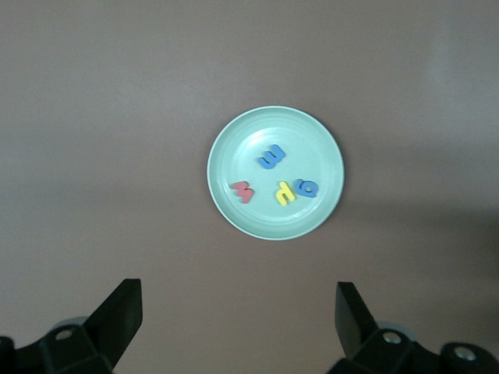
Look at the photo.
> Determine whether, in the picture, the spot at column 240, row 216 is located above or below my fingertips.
In the picture, the spot at column 240, row 216 is above the fingertips.
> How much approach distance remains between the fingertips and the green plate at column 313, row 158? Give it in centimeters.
33.8 cm more.
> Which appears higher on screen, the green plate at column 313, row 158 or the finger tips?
In the picture, the green plate at column 313, row 158 appears higher than the finger tips.
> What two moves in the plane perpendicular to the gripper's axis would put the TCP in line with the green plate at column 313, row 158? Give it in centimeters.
Translate 8.9 cm to the right and 5.4 cm up.
